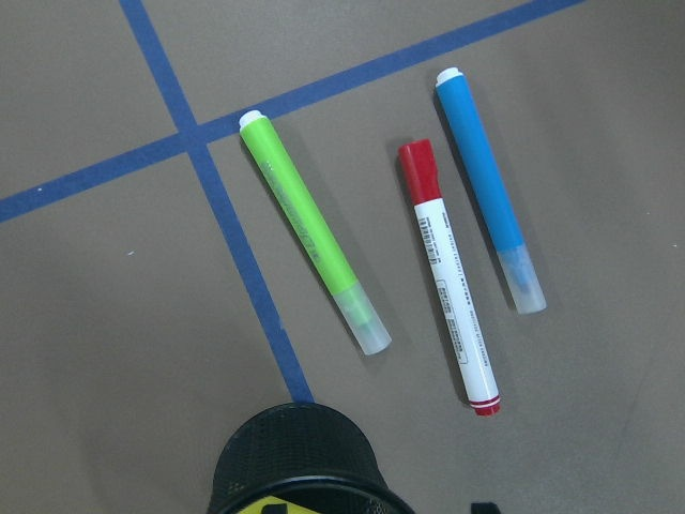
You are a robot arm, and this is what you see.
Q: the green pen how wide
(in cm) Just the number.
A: 1.5
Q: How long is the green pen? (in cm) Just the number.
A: 13.3
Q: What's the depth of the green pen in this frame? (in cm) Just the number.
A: 23.9
